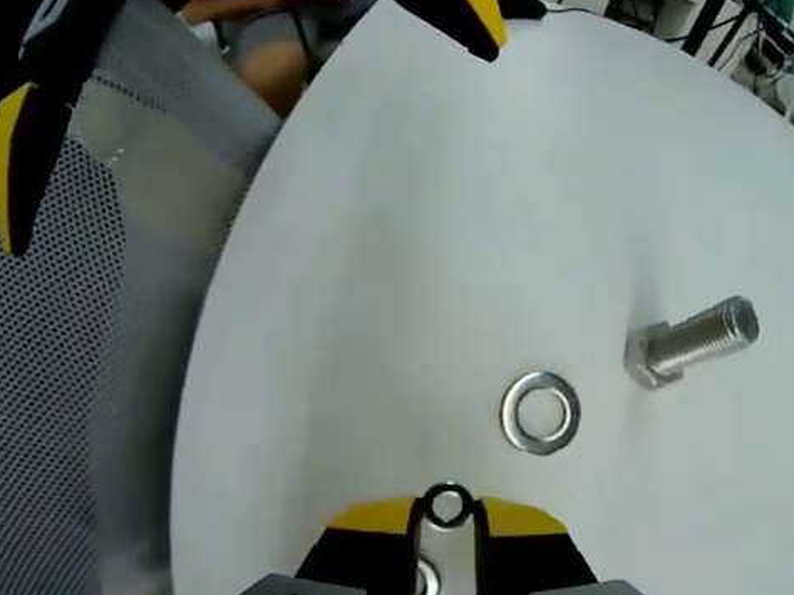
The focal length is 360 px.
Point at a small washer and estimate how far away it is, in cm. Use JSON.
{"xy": [541, 379], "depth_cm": 14.7}
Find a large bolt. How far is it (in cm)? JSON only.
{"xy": [660, 349], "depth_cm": 13.0}
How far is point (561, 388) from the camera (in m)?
0.146
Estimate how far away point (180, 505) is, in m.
0.132
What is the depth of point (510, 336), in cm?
15.2
